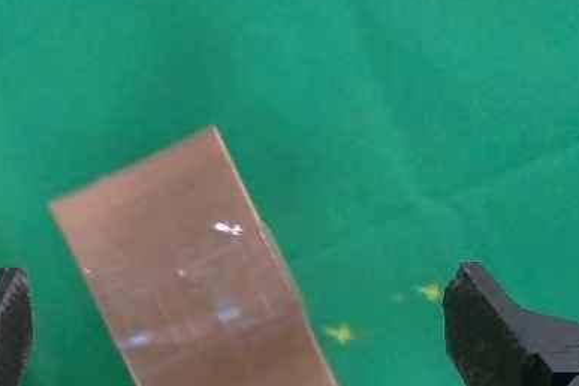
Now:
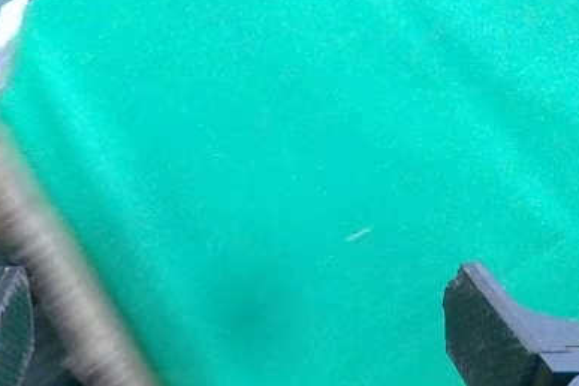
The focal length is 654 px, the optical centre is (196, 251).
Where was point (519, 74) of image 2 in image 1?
[418, 28]
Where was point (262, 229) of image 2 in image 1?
[109, 156]
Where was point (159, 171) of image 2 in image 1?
[13, 80]
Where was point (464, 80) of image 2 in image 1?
[355, 26]
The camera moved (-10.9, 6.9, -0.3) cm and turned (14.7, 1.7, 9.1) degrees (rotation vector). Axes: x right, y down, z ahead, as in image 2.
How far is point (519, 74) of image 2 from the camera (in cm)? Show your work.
Same point in image 1: (418, 28)
Lens distortion: small
With the camera's turn undone = (418, 28) rotated by (-14.7, -1.7, -9.1) degrees = (362, 176)
Shift in x = 362 - 519 = -157 px
Pixels from centre = 362 - 196 = 166 px
Depth = (focal length * move right - pixels from centre * move ahead) / shift = (654 * (-10.9) - 166 * (-0.3)) / (-157) = (-7128.6 - (-49.8)) / (-157) = -7078.8 / (-157) = 45.1 cm
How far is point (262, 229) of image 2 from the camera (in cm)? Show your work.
Same point in image 1: (109, 156)
Lens distortion: small
With the camera's turn undone = (109, 156) rotated by (-14.7, -1.7, -9.1) degrees = (89, 341)
Shift in x = 89 - 262 = -173 px
Pixels from centre = 89 - 196 = -107 px
Depth = (focal length * move right - pixels from centre * move ahead) / shift = (654 * (-10.9) - (-107) * (-0.3)) / (-173) = (-7128.6 - 32.1) / (-173) = -7160.7 / (-173) = 41.4 cm
